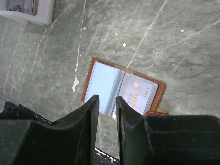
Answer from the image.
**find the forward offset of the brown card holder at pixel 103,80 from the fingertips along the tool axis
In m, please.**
about 0.089 m

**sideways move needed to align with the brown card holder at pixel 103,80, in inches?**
left: 0.6 in

